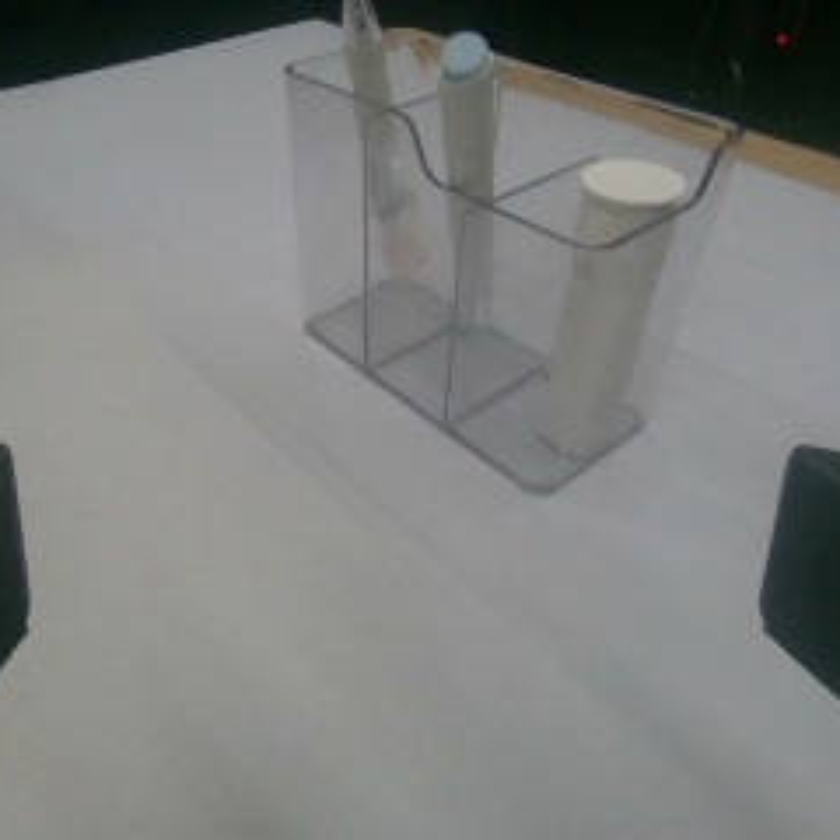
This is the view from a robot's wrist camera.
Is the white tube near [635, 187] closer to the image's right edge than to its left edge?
yes

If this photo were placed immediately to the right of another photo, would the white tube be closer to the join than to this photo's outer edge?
no

